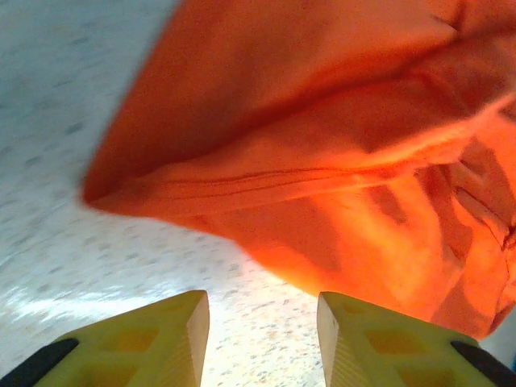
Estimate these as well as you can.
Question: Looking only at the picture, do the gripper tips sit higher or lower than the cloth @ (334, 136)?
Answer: The gripper tips are lower in the picture.

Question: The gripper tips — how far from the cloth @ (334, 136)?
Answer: Looks like 10.8 cm.

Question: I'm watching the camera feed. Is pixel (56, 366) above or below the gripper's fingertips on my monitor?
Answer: Pixel (56, 366) appears below the gripper's fingertips in the photo.

